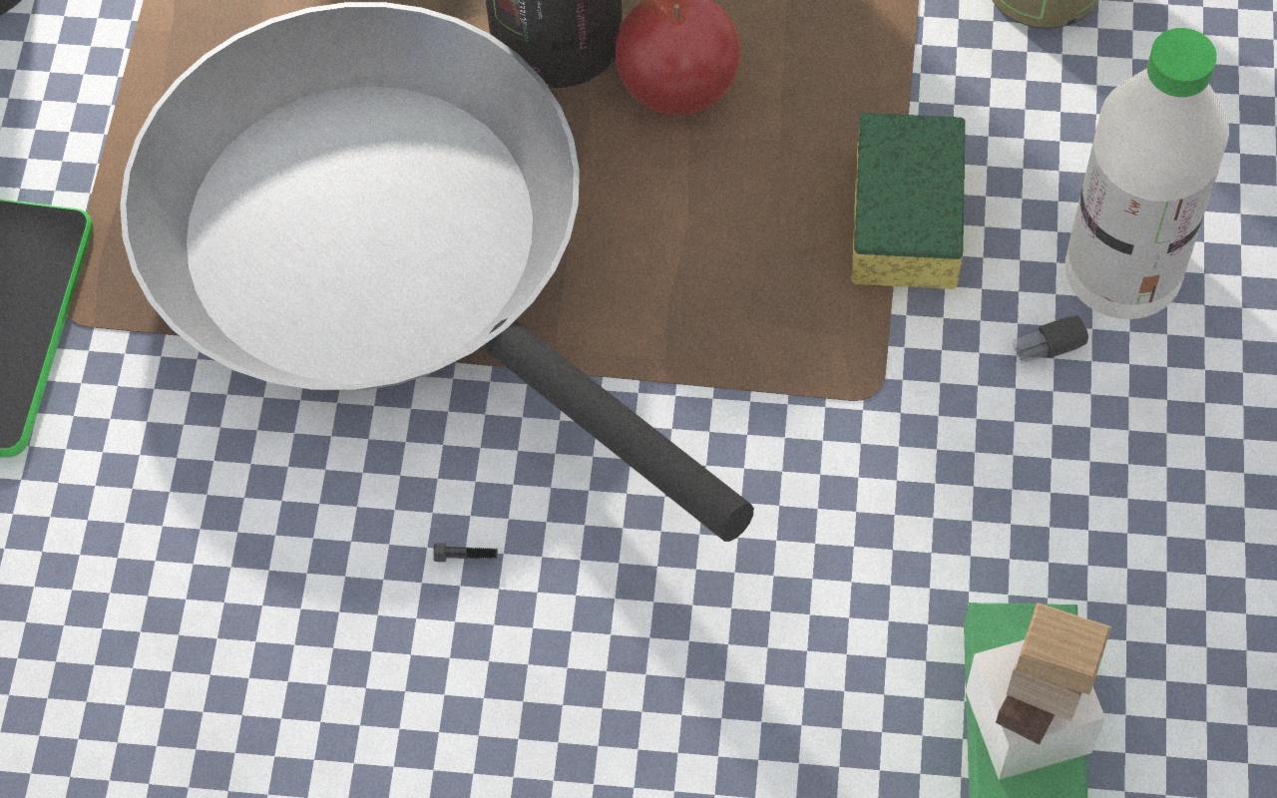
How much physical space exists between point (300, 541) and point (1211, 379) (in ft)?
1.55

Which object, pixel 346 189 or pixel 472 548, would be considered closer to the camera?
pixel 472 548

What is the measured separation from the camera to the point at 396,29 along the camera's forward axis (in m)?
1.37

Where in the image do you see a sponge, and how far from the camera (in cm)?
[909, 200], 130.7 cm

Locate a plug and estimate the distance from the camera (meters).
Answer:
(1052, 339), 1.293 meters

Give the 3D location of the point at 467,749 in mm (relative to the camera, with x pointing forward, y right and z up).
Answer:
(1212, -83, -169)

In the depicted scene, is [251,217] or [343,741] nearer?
[343,741]

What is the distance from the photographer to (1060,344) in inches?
50.92

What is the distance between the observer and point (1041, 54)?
1.39 m

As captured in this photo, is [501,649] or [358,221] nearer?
[501,649]

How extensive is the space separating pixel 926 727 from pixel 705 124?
0.37 metres

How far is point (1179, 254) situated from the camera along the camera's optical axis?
4.158ft

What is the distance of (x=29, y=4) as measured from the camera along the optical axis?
1429 mm

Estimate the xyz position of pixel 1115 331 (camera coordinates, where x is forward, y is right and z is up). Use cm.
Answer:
(131.1, 24.9, 3.5)

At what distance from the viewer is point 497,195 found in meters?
1.35

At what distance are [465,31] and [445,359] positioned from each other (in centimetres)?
20.0

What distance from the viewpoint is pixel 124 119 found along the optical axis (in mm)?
1389

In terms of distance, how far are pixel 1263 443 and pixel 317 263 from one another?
0.50m

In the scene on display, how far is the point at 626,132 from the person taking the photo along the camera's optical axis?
4.515ft
